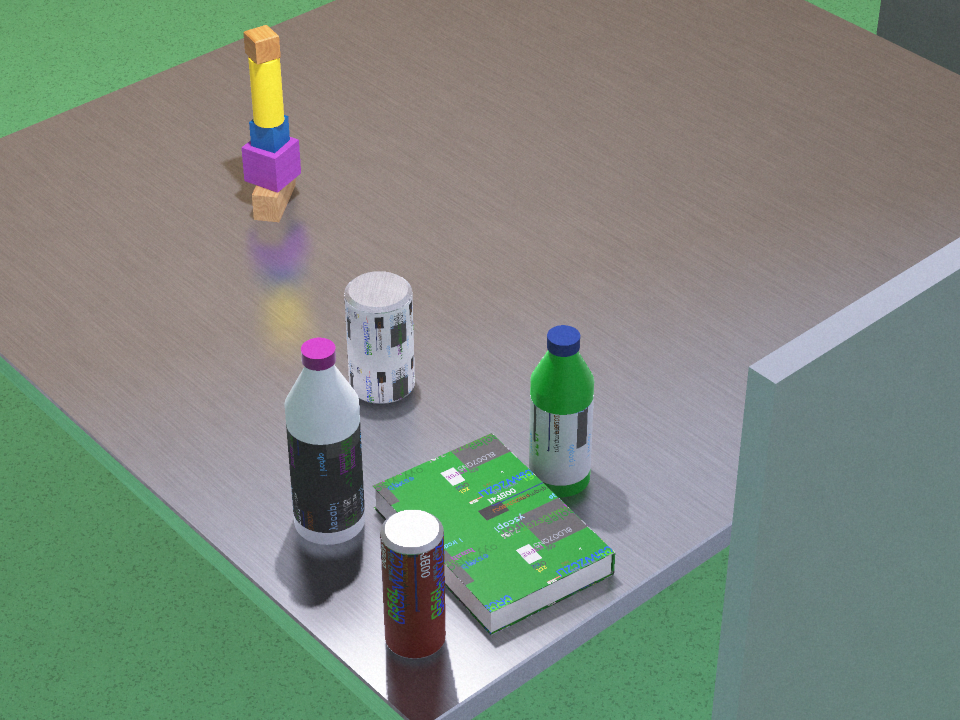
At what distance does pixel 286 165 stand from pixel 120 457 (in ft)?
1.459

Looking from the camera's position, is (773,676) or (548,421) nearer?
(773,676)

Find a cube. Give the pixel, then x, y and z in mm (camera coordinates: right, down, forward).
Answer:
(269, 136), at (-231, -245, 2198)

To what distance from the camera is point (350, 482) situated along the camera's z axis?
180.7 cm

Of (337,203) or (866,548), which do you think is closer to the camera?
(866,548)

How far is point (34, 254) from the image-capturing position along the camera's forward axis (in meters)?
2.197

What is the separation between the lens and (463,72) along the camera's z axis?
2497 millimetres

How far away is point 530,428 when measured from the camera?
6.126ft

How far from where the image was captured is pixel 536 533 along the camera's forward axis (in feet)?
5.945

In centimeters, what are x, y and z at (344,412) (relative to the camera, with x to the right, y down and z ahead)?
(-11.9, 4.6, 175.8)

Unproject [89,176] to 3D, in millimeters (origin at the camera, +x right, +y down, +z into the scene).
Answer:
(-452, -212, 2317)

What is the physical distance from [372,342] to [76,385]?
1.035 feet

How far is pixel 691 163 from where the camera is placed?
7.663ft

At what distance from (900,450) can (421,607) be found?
0.562 m

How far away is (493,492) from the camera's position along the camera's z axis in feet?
6.085

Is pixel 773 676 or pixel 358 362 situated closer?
pixel 773 676

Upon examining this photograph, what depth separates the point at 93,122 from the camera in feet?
7.899

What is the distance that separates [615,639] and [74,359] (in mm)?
866
